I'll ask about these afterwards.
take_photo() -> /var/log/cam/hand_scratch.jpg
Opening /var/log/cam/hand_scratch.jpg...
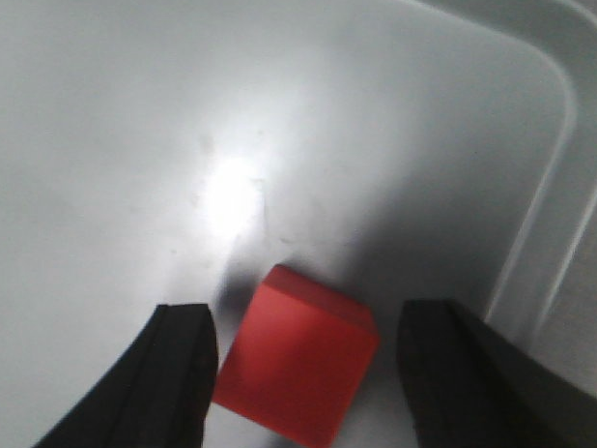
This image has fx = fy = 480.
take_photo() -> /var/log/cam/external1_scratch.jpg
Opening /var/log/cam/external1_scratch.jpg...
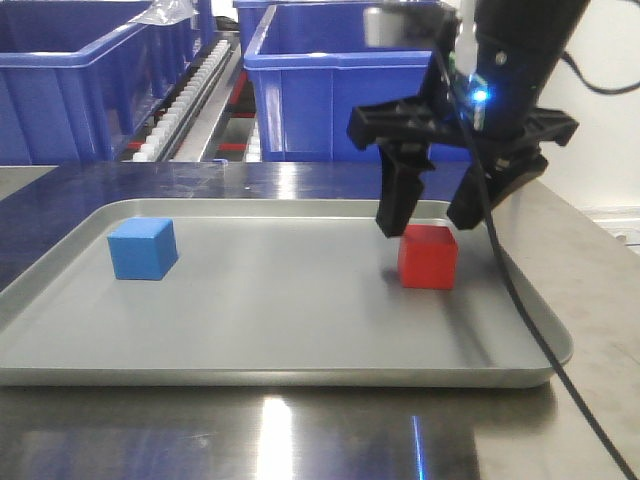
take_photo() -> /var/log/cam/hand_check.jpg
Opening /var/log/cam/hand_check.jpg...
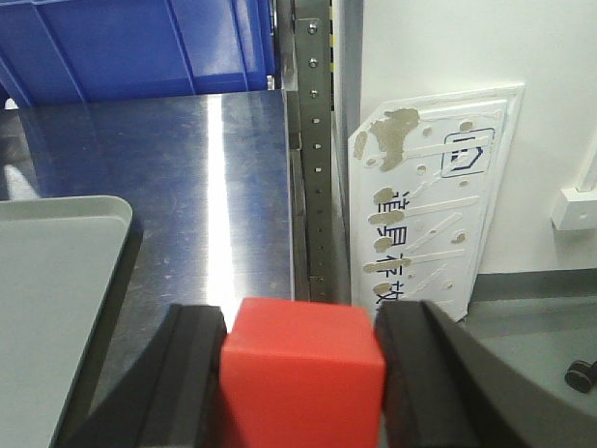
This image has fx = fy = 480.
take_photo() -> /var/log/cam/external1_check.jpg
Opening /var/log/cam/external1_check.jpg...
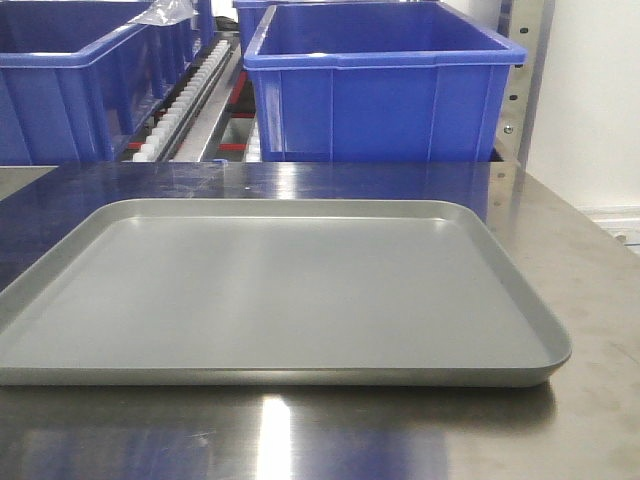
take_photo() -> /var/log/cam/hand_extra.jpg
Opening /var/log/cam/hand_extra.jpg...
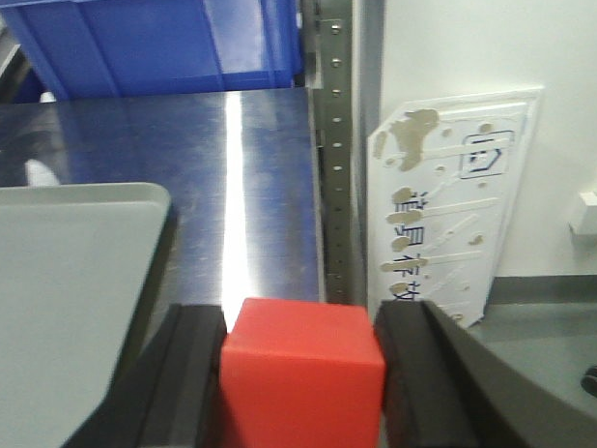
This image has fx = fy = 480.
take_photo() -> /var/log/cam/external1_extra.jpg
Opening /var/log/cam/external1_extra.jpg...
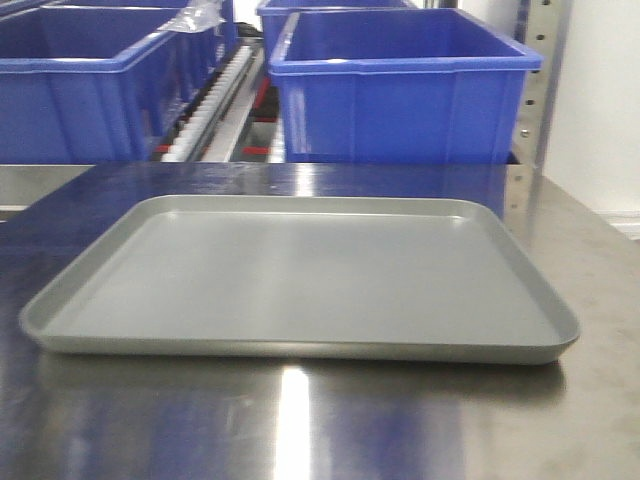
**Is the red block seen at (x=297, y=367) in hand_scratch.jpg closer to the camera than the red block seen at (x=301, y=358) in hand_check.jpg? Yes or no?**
No.

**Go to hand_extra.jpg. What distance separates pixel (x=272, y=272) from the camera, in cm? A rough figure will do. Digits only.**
37

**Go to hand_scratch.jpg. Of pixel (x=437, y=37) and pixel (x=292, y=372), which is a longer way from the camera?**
pixel (x=437, y=37)

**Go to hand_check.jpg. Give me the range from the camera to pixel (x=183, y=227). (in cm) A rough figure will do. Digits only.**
40

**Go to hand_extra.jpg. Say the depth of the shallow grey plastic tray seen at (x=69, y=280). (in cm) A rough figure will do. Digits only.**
37

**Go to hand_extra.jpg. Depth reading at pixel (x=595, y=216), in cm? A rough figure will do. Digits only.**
98

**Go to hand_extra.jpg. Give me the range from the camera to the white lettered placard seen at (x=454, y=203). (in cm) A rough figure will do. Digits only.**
96

